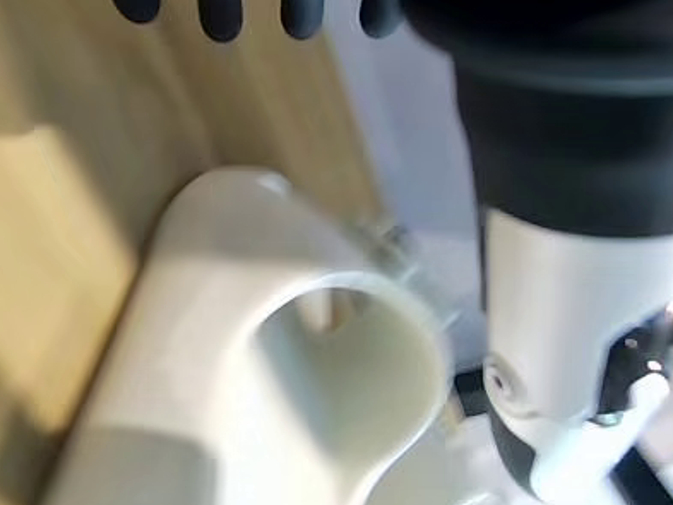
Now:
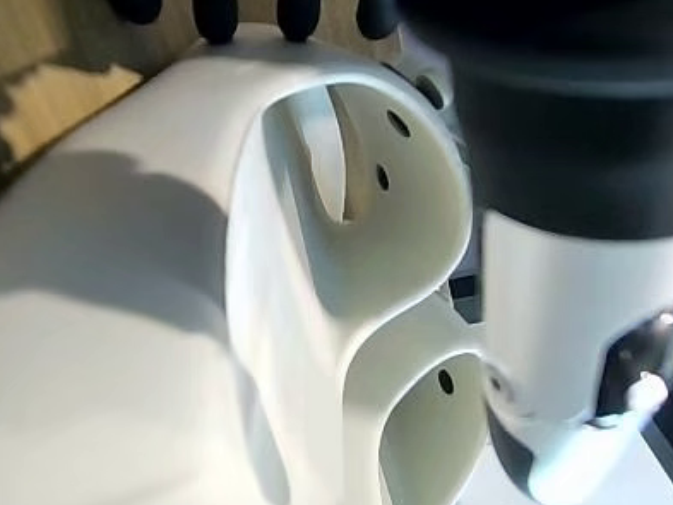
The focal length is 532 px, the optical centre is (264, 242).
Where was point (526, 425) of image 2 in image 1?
on the gripper
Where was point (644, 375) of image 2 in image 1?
on the gripper
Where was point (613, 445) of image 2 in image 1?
on the gripper
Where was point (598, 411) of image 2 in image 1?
on the gripper
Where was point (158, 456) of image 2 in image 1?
out of view
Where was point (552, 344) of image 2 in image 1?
on the gripper
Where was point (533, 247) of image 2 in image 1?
on the gripper
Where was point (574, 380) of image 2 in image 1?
on the gripper
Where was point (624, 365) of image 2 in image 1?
on the gripper
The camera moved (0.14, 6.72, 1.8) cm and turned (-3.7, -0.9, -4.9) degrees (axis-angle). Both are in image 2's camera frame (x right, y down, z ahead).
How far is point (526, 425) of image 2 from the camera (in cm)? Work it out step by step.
Same point in image 1: it moves with the camera, so can't triangulate
Depth ≈ 10.9 cm
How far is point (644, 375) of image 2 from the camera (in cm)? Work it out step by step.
Same point in image 1: it moves with the camera, so can't triangulate
Depth ≈ 8.9 cm
